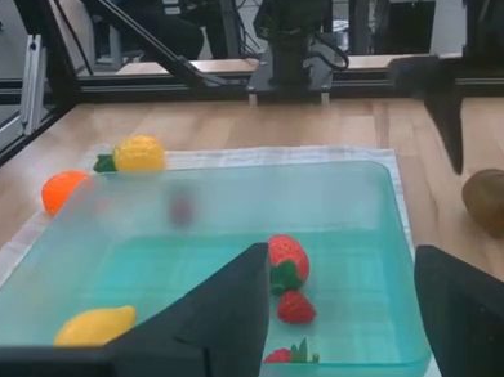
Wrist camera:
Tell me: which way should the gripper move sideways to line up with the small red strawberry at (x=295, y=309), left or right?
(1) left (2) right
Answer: (1)
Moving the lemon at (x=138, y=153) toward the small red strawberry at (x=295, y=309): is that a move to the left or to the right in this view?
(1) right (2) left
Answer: (1)
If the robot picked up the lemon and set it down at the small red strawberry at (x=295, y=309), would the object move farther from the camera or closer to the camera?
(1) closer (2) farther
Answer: (1)
